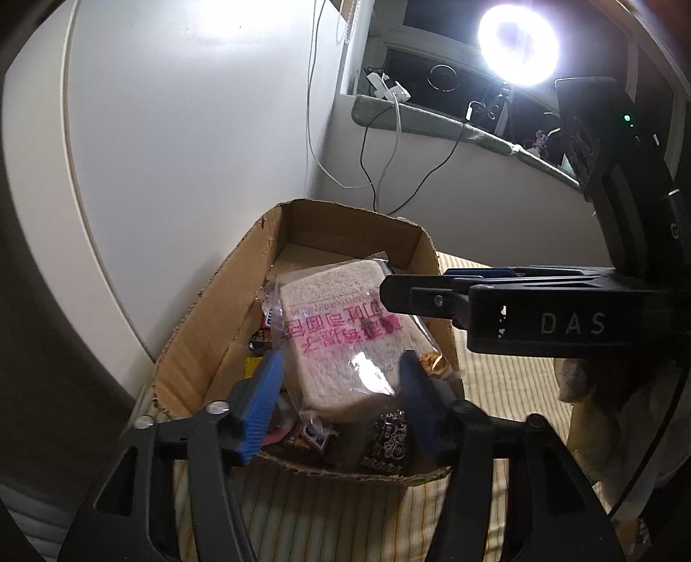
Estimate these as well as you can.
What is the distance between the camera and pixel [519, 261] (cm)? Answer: That's 68.9cm.
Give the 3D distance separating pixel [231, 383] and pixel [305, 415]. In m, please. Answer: About 0.082m, straight-line.
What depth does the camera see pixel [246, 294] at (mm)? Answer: The depth is 228mm.
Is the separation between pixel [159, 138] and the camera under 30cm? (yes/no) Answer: Yes.
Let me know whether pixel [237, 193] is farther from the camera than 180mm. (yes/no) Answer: Yes.
